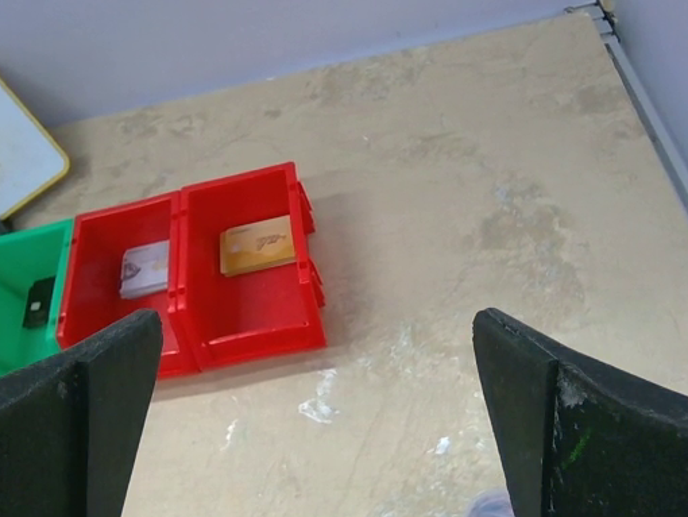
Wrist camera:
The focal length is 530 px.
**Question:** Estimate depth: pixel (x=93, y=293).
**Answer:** It's roughly 20.6 inches from the lens.

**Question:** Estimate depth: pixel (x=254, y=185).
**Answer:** It's roughly 21.1 inches from the lens.

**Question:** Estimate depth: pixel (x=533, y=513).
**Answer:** It's roughly 4.4 inches from the lens.

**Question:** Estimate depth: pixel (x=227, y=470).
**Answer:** It's roughly 18.0 inches from the lens.

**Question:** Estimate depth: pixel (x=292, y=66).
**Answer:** It's roughly 28.1 inches from the lens.

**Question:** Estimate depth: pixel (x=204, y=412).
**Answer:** It's roughly 19.3 inches from the lens.

